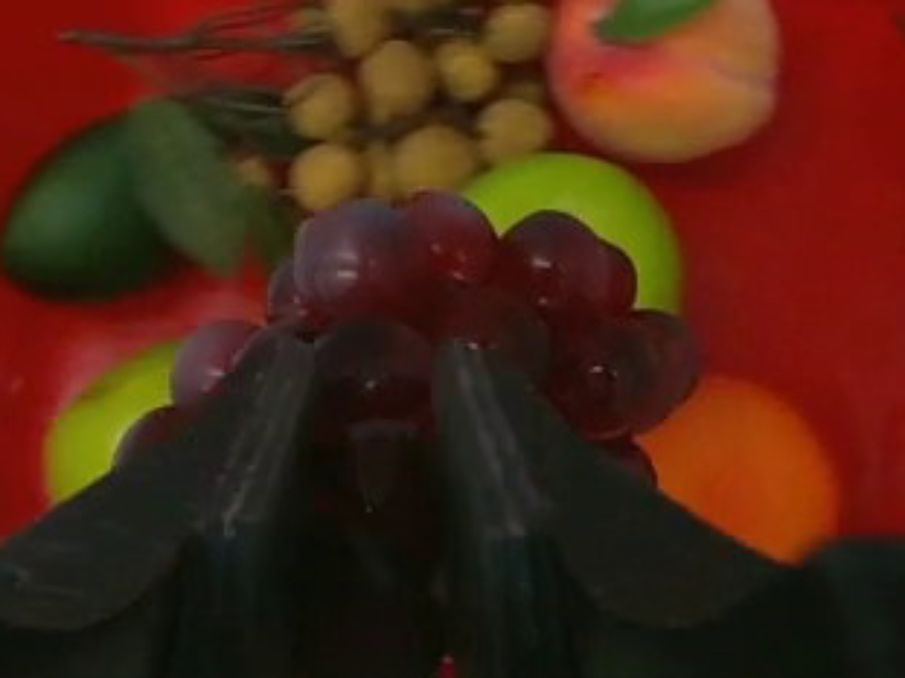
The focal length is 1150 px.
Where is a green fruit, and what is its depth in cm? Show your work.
Pixel: (589, 187)
Opposite edges: (496, 166), (679, 263)
Size in the image = √((679 - 496)² + (263 - 166)²) = 207 px
Actual size ≈ 6.2 cm
Depth = focal length · actual size / size in the image = 1150 · 6.2 / 207 = 34.4 cm
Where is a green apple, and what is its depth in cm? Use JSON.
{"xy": [82, 440], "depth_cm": 35.3}
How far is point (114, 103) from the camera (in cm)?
44.5
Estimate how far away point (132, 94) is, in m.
0.444
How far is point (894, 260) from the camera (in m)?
0.388
